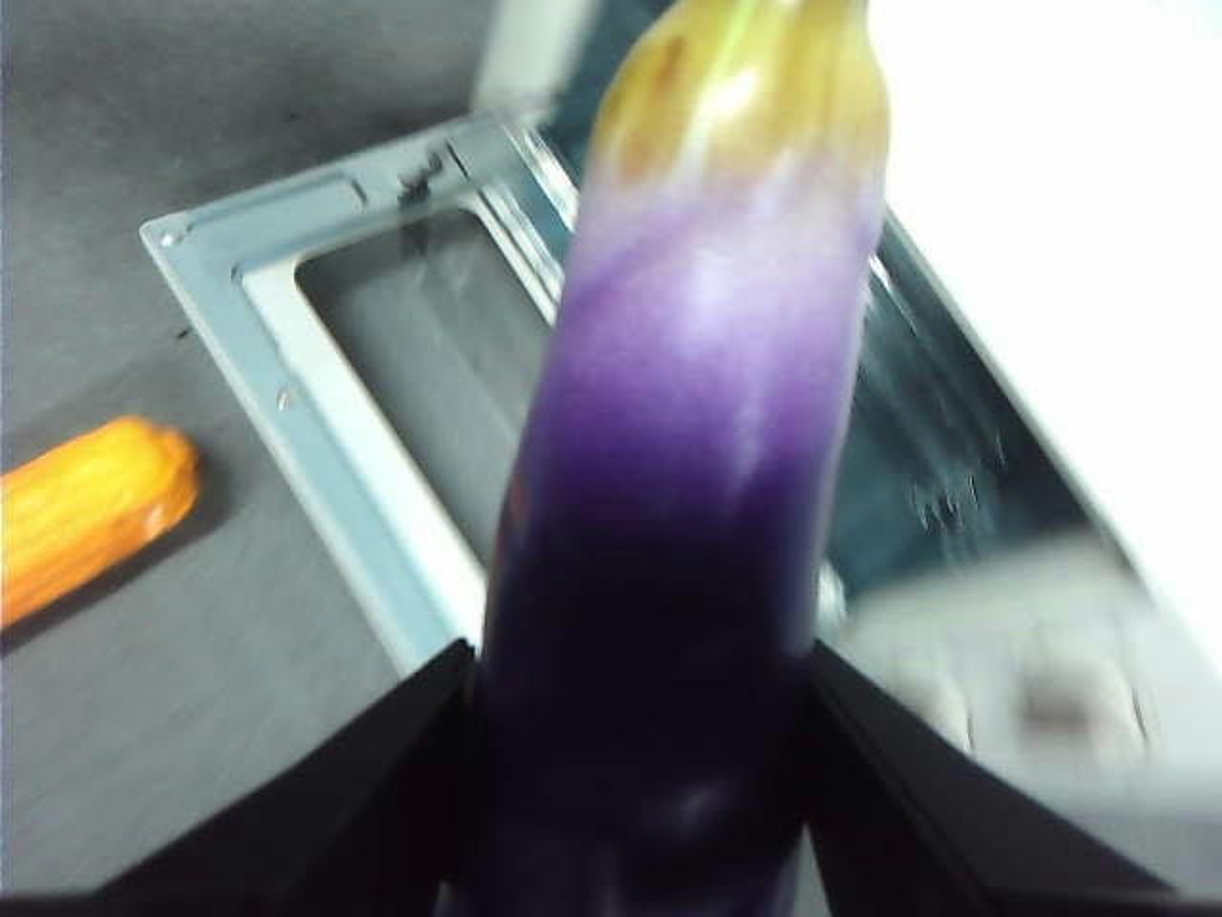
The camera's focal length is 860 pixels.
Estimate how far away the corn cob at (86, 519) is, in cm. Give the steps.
True size ≈ 4.6 cm
Edges: (47, 452), (115, 567)
Apparent size = sqrt((115 - 47)^2 + (567 - 452)^2) = 134 px
Distance from the camera = focal length * true size / apparent size = 860 * 4.6 / 134 = 29.5 cm
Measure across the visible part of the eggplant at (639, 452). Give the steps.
True size ≈ 3.4 cm
Edges: (524, 437), (834, 479)
Apparent size = sqrt((834 - 524)^2 + (479 - 437)^2) = 313 px
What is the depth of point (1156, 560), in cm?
24.2
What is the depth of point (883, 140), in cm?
9.3
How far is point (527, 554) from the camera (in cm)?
8.7
